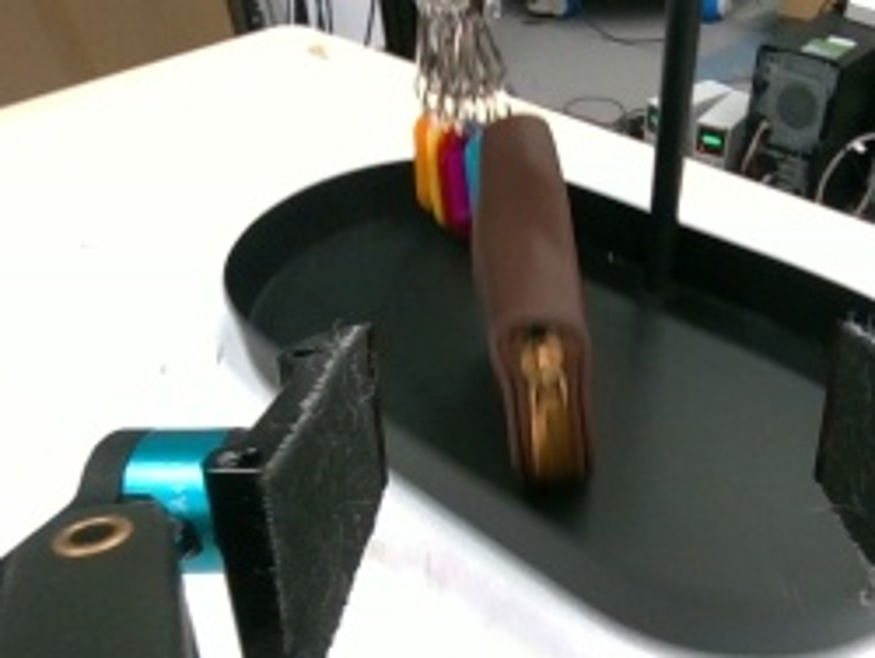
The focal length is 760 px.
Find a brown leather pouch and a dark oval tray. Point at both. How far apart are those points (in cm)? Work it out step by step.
Brown leather pouch: pixel (523, 257), depth: about 19.8 cm
Dark oval tray: pixel (698, 547), depth: about 23.1 cm
Difference in the image plane: about 9.7 cm
Depth difference = 23.1 - 19.8 = 3.3 cm
Straight-line distance = sqrt(difference in the image plane^2 + depth difference^2) = sqrt(9.7^2 + 3.3^2) = 10.2 cm
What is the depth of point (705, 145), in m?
1.571
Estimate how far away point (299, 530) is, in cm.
8.1
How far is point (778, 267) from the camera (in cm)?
29.1
